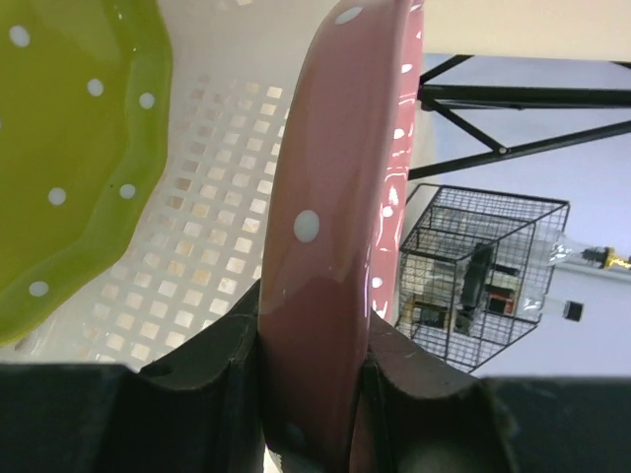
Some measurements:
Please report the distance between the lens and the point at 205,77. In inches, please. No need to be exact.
10
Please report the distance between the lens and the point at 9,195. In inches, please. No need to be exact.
6
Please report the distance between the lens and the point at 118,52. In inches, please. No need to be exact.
7
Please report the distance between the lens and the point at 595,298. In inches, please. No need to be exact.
38
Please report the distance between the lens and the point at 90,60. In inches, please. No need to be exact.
7
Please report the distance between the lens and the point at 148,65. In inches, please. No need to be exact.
8
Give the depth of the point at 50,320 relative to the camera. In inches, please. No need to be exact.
8
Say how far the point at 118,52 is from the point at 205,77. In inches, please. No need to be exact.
3
